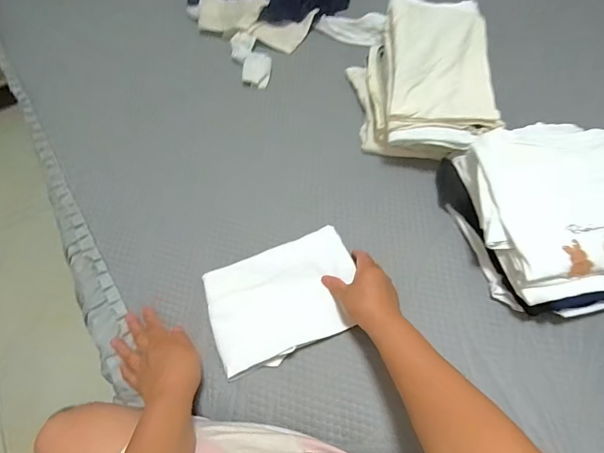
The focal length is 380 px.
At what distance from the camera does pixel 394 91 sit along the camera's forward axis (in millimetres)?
606

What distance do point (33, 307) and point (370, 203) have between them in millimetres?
1181

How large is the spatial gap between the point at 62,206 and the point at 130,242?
14.7 cm

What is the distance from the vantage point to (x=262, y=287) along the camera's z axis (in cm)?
55.1

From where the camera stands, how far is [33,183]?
4.075ft

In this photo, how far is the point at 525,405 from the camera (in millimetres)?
484

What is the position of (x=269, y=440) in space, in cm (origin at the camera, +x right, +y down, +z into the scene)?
(-3.7, 24.3, 43.4)

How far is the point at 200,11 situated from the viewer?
2.767 ft

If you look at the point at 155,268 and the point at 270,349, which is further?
the point at 155,268

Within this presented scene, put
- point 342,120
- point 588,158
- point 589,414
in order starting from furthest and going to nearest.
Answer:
point 342,120 > point 588,158 > point 589,414

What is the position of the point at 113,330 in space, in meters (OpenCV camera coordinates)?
(-0.269, 0.148, 0.545)

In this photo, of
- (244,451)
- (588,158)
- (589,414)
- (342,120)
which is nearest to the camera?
(244,451)

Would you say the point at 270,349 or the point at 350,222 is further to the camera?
the point at 350,222

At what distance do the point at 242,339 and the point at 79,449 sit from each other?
22.7 cm

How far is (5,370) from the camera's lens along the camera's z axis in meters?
1.18

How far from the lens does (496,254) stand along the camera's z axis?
1.768 feet

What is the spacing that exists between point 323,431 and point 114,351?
30.6 centimetres

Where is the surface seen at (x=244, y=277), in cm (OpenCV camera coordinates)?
(-8.2, 7.4, 55.2)

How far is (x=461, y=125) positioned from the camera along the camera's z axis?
0.60m

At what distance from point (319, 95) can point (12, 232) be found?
1090 mm

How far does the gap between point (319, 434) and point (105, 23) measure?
43.65 inches

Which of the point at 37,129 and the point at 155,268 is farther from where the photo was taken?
the point at 37,129

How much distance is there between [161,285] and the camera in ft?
1.90
